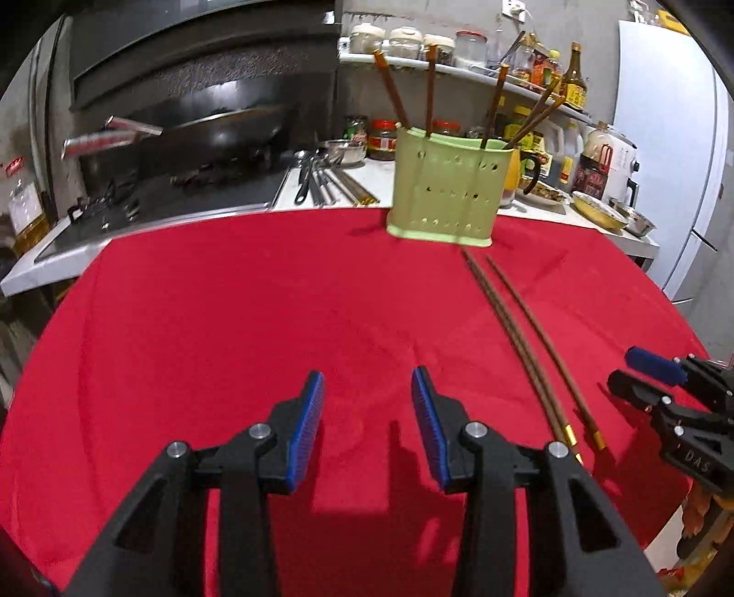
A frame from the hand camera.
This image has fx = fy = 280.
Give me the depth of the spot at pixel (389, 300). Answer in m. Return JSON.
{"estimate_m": 0.249}
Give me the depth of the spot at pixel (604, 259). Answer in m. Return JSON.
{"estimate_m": 0.362}
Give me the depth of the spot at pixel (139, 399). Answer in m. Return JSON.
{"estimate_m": 0.153}
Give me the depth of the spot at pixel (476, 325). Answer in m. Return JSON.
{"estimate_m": 0.232}
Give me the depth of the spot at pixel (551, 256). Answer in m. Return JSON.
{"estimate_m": 0.339}
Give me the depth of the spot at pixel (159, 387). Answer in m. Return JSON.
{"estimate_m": 0.164}
